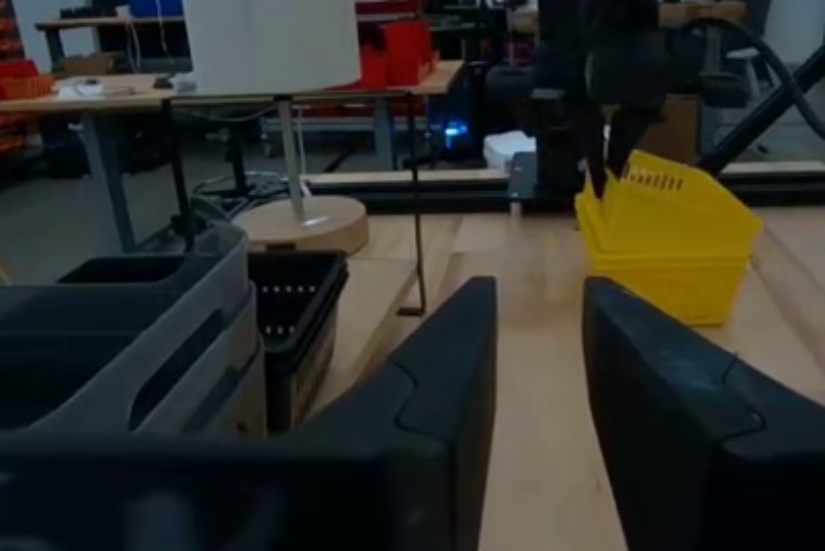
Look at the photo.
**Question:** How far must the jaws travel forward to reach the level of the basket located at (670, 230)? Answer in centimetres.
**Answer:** 36.9 cm.

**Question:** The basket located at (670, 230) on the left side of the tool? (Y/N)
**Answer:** N.

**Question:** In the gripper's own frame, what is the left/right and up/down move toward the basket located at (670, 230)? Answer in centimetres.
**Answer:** 12.5 cm to the right, then 14.1 cm down.

